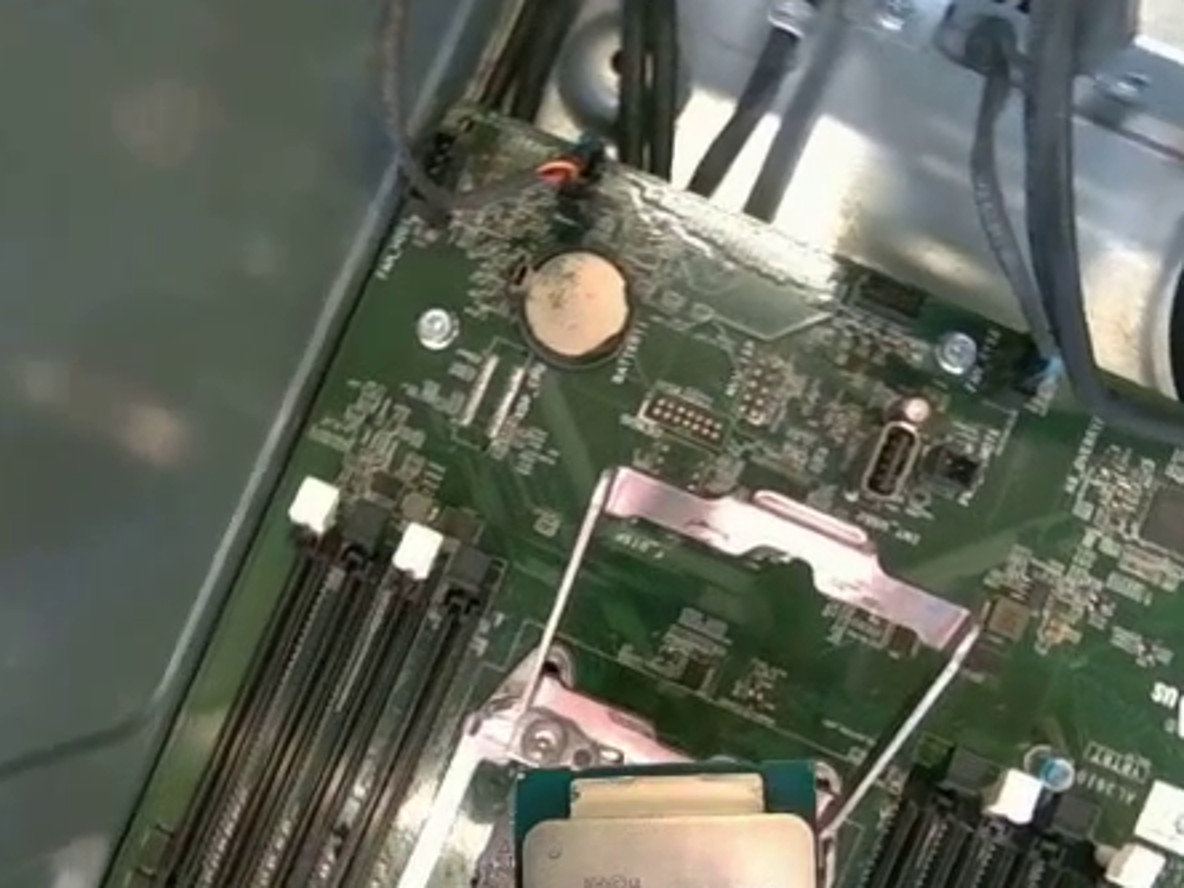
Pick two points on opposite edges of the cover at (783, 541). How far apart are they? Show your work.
True span ~ 7.2 cm
Endpoints: (619, 475), (967, 617)
Apparent span = sqrt((967 - 619)**2 + (617 - 475)**2) = 376 px
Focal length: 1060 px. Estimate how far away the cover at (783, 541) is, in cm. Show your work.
Depth = focal length * true span / apparent span = 1060 * 7.2 / 376 = 20.3 cm
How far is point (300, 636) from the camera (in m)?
0.203
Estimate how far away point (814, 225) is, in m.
0.221
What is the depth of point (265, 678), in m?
0.201
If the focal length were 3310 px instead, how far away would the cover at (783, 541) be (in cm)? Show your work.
Depth = focal length * true span / apparent span = 3310 * 7.2 / 376 = 63.4 cm
